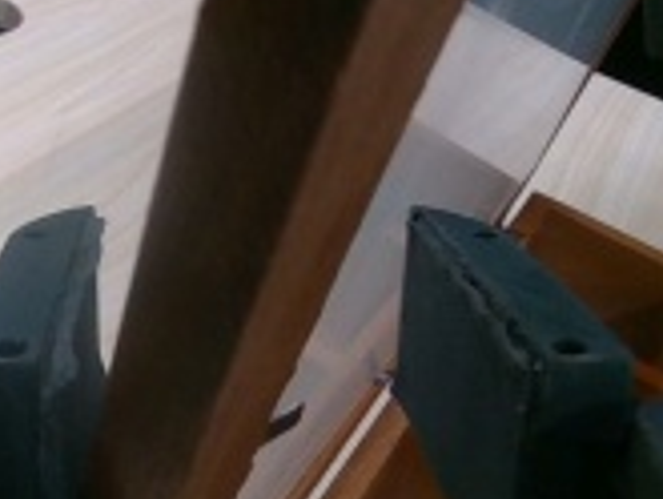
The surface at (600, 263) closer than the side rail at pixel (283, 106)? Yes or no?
No
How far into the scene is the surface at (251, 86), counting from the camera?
Roughly 5.2 centimetres from the viewpoint.
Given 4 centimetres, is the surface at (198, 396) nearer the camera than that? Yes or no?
No
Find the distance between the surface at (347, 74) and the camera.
4.8 centimetres.
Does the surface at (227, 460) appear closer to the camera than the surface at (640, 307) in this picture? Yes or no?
Yes
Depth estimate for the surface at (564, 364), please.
7.4 centimetres or so.
